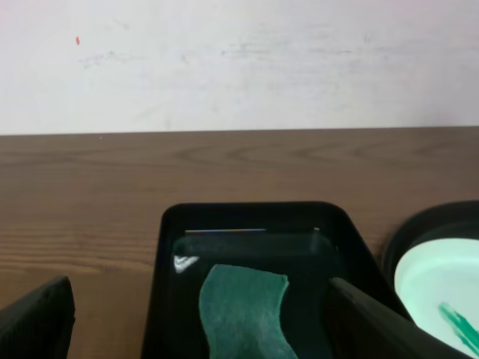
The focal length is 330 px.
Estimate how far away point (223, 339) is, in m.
0.23
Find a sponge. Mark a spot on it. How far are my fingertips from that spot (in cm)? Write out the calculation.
Where the fingertips would meet: pixel (194, 294), depth: about 9.5 cm
Sponge: pixel (244, 309), depth: about 24.5 cm
Forward = object depth - fingertip depth = 24.5 - 9.5 = 15.0 cm
Right of the fingertips: about 3.6 cm
Down from the fingertips: about 6.4 cm
Straight-line distance = sqrt(forward^2 + right^2 + down^2) = sqrt(15.0^2 + 3.6^2 + 6.4^2) = 16.7 cm
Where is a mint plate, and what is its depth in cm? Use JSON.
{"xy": [461, 284], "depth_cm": 28.6}
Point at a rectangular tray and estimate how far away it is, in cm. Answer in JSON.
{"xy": [245, 207], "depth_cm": 34.2}
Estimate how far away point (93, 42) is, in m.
0.54
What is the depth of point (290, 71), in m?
0.56
